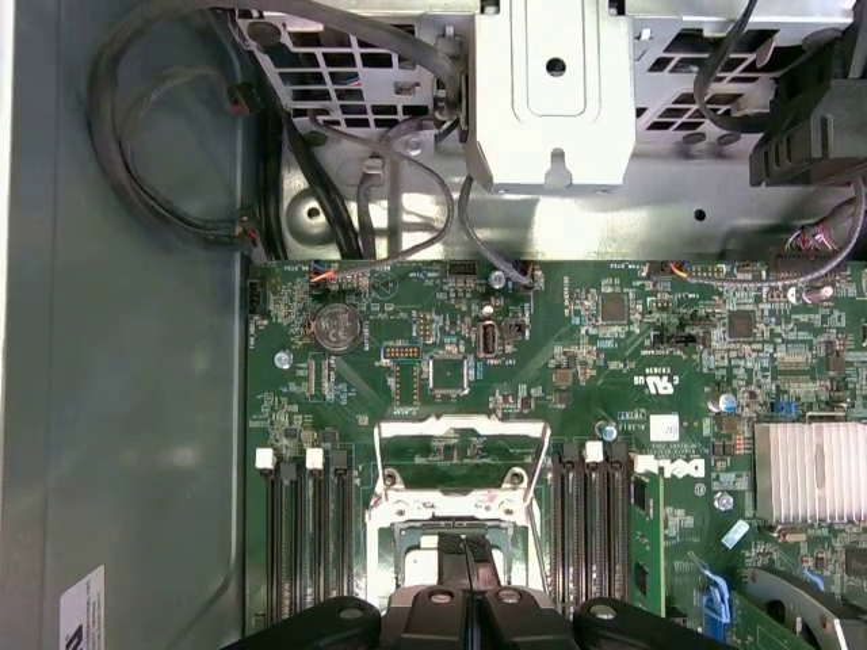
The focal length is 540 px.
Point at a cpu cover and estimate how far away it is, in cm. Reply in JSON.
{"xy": [461, 509], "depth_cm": 22.7}
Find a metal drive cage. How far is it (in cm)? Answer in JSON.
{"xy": [542, 92], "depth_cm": 15.9}
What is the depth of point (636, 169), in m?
0.257
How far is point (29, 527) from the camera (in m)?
0.109
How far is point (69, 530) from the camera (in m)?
0.122
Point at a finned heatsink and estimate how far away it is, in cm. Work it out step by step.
Position in the image: (814, 466)
Edge pixels: (810, 423), (810, 523)
Span in pixels = 523 - 423 = 100 px
True span ≈ 4.3 cm
Depth = focal length * true span / span in pixels = 540 * 4.3 / 100 = 23.2 cm
